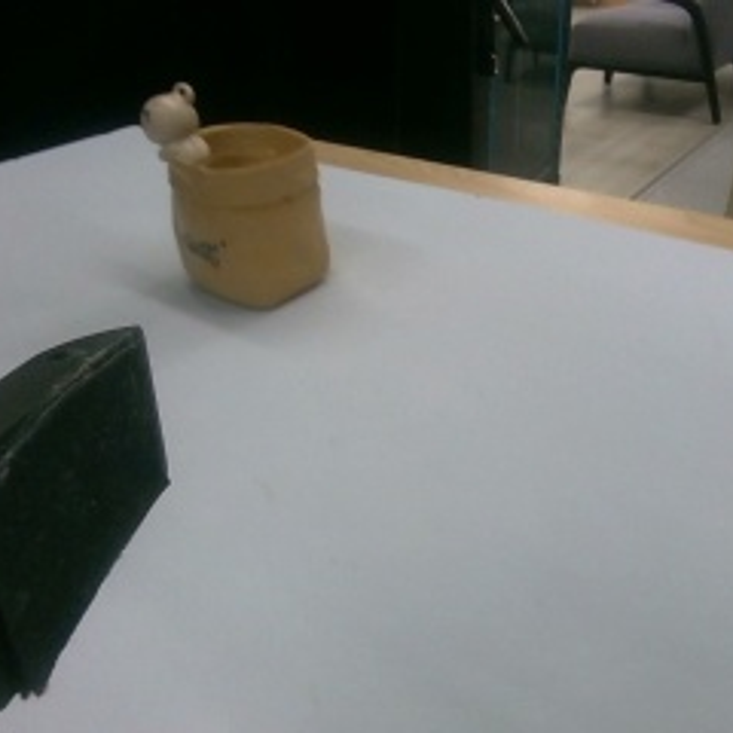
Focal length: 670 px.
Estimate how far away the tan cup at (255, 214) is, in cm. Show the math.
Real size ≈ 7.6 cm
Edges: (174, 226), (319, 205)
Size in pixels = sqrt((319 - 174)^2 + (226 - 205)^2) = 147 px
Distance from the camera = focal length * real size / size in pixels = 670 * 7.6 / 147 = 34.6 cm
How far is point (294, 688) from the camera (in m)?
0.183
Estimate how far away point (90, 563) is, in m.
0.074
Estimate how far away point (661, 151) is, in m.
2.773
